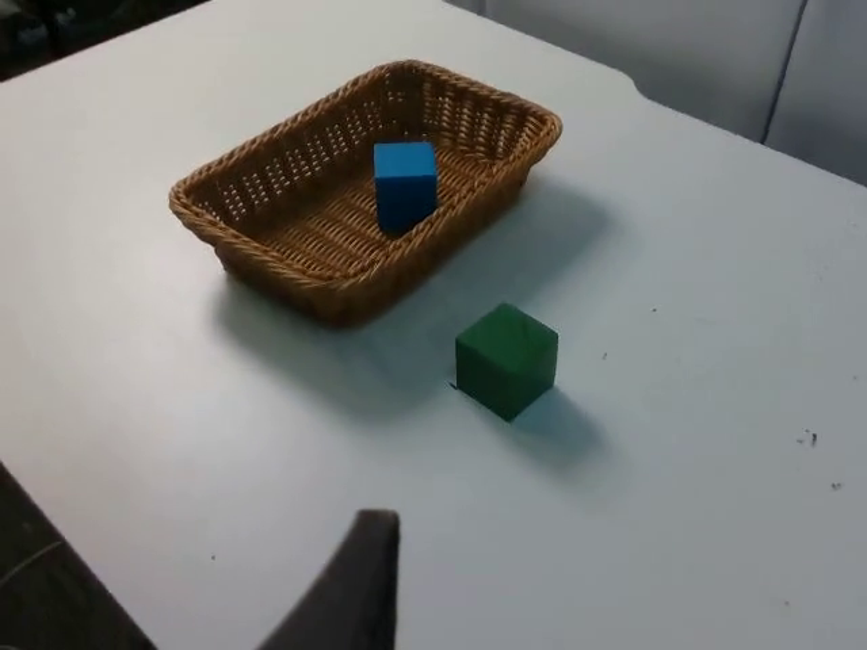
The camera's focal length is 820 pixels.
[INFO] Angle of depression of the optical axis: 44 deg
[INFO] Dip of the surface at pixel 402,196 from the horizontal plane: 90 deg
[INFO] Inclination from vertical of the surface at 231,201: 18 deg
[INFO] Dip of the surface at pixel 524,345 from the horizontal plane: 2 deg
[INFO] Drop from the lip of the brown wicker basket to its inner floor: 6.0 centimetres
